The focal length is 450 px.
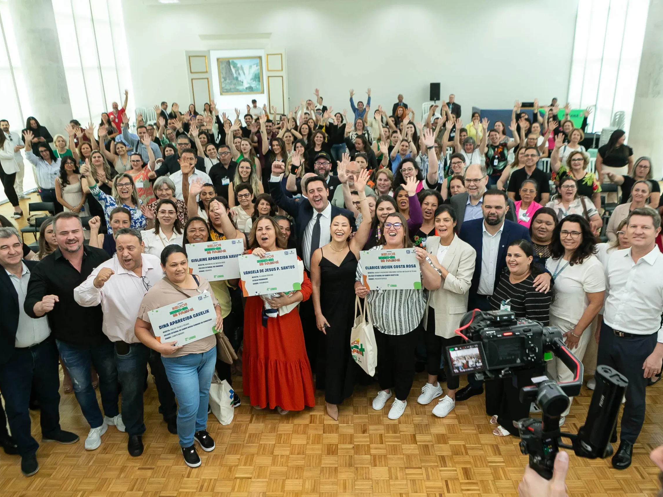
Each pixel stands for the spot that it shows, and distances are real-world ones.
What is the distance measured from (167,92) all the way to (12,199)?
9446 mm

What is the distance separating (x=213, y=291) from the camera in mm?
3706

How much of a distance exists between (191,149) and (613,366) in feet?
20.2

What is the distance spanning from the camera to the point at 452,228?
3.46 meters

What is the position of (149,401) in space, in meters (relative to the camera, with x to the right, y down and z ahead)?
(-1.66, 1.39, 4.08)

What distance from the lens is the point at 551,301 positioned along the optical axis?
3215mm

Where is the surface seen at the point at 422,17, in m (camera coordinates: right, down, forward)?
(3.24, -8.24, 15.95)

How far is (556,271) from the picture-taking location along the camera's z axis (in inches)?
130

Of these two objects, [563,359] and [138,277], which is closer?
[563,359]

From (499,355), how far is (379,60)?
1627 cm

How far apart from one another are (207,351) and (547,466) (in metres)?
2.33

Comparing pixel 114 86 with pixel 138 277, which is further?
pixel 114 86

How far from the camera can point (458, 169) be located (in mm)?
5422

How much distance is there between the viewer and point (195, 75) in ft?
54.1

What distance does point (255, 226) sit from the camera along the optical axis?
3.50m

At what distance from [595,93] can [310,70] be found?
9.69m

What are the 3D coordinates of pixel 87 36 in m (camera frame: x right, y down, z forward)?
(-8.01, -6.96, 14.66)

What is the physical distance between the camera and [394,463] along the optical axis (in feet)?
10.7

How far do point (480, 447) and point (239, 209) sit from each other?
3.09 m

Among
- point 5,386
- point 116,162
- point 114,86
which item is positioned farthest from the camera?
point 114,86

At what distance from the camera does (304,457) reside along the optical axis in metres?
3.36

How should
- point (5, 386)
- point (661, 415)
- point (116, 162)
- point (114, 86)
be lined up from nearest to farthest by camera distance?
point (5, 386), point (661, 415), point (116, 162), point (114, 86)
